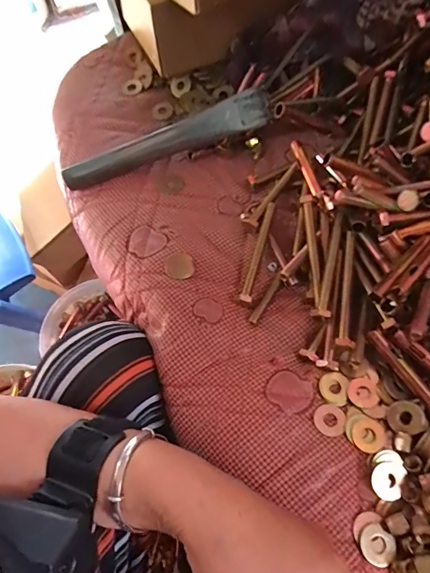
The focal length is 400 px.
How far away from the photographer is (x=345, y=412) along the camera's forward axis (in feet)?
0.966

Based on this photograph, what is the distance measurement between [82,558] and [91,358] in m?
0.147

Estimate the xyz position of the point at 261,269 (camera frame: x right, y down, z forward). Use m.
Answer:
(0.043, -0.014, 0.363)

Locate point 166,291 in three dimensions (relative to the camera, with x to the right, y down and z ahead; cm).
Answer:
(-4.1, 0.5, 34.5)

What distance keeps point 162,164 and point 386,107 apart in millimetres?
234

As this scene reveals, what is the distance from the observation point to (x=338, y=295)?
0.318 meters

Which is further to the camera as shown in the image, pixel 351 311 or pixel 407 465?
pixel 351 311

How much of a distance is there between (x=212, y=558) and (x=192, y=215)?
0.290 m

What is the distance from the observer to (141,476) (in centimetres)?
22.1

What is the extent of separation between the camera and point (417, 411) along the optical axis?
0.282m

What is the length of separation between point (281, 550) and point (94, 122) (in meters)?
0.446

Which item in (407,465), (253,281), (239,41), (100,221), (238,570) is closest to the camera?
(238,570)

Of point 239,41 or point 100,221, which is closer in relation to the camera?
point 100,221

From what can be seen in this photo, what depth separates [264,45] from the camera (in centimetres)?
44.6

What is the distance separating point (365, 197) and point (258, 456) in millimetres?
219

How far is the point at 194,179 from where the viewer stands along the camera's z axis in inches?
16.42

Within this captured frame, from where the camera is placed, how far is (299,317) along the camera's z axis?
340mm

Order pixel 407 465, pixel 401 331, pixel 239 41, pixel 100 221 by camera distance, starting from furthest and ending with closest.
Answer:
pixel 239 41 > pixel 100 221 > pixel 401 331 > pixel 407 465

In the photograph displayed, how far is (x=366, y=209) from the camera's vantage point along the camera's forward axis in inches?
13.30

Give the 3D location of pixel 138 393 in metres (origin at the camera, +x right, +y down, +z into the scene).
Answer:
(-0.062, 0.088, 0.325)

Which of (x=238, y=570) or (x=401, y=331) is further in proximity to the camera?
(x=401, y=331)

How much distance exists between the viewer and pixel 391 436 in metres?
0.283

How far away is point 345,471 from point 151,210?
0.934 feet
